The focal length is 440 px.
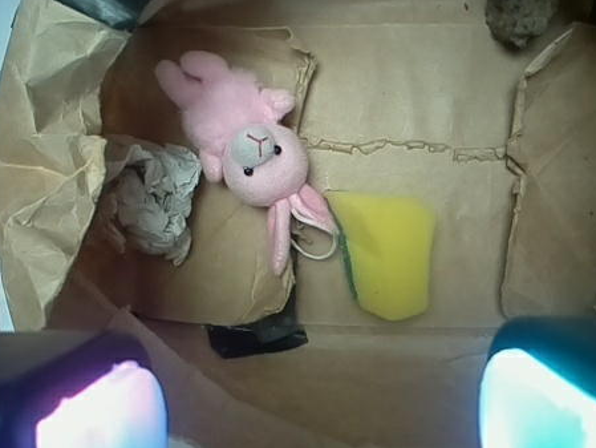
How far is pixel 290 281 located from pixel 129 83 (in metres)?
0.131

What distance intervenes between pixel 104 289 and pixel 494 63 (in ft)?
0.705

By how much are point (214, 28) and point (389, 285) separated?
0.148m

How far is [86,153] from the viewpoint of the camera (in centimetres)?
13.3

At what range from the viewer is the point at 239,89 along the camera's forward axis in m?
0.192

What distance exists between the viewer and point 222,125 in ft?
0.628

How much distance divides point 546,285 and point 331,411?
120 millimetres

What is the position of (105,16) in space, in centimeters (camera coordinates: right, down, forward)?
(-5.5, -5.9, 12.1)

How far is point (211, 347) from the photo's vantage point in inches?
8.69

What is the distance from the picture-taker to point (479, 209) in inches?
8.41

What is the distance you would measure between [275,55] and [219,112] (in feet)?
0.148

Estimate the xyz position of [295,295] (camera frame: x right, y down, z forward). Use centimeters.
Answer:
(-0.1, 3.7, 22.5)

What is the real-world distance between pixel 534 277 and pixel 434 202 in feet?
0.195

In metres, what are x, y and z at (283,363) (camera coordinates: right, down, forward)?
(-0.007, 0.068, 0.216)

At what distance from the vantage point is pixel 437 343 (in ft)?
0.723

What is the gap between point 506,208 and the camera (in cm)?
21.3

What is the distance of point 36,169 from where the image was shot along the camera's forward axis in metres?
0.133

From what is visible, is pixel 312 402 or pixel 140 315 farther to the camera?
pixel 140 315

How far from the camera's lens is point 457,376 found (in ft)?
0.685
